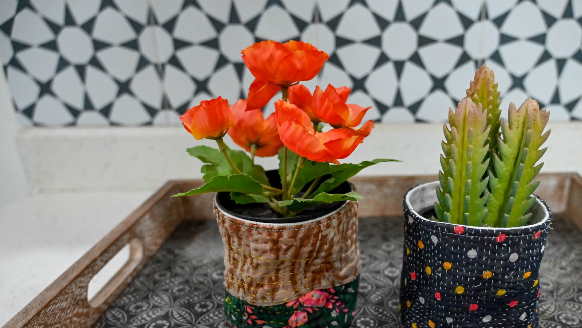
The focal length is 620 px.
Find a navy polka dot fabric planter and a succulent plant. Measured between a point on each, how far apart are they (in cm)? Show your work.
Navy polka dot fabric planter: at (469, 282), depth ≈ 37.9 cm
Succulent plant: at (489, 158), depth ≈ 38.9 cm
Gap across the image ≈ 7.8 cm
Depth gap = 38.9 - 37.9 = 1.0 cm
Distance = √(gap across the image² + depth gap²) = √(7.8² + 1.0²) = 7.9 cm
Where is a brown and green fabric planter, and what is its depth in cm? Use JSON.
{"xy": [289, 272], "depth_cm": 40.0}
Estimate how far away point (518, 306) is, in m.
0.391
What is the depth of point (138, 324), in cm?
46.3
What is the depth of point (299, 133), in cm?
35.0
